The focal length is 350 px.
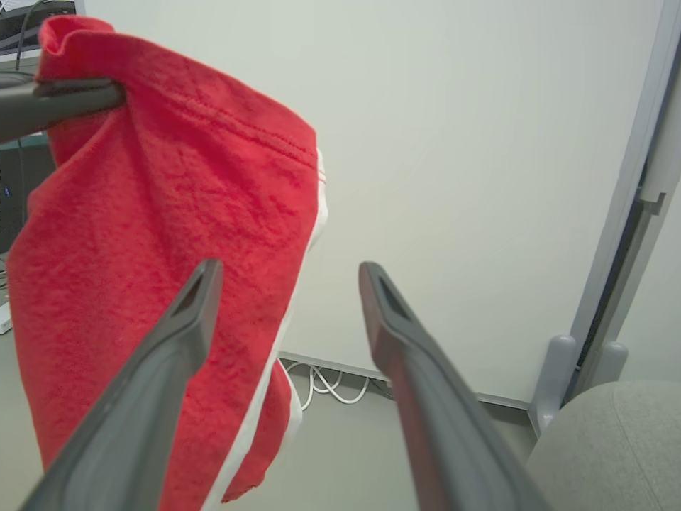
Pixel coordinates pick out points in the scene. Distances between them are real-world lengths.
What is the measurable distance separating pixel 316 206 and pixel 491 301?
61.6 centimetres

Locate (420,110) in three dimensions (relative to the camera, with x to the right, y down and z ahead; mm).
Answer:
(128, -237, 584)

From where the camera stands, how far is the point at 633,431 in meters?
0.35

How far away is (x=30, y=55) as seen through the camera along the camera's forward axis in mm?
785

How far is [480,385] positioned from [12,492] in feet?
2.97

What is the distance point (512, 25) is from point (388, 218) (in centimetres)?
33.9

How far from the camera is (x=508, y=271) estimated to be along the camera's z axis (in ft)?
2.14

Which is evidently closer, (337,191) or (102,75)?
(102,75)

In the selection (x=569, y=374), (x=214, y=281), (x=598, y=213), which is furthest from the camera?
(x=569, y=374)

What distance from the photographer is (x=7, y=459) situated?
1.875 ft

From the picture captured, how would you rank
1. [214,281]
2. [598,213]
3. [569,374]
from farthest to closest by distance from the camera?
[569,374] > [598,213] > [214,281]

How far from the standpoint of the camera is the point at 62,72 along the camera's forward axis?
102mm

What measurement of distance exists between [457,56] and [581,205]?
0.30 metres

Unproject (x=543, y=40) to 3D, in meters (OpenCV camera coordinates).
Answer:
(0.288, -0.307, 0.520)

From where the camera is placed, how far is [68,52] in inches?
3.92

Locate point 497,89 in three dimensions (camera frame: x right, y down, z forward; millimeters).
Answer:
(236, -252, 553)

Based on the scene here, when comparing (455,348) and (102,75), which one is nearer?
(102,75)

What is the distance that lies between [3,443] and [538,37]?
47.13 inches

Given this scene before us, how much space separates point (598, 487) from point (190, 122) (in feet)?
1.45

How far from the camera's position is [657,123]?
1.758 ft

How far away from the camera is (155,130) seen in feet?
0.39

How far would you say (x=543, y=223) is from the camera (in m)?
0.61

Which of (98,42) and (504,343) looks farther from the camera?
(504,343)
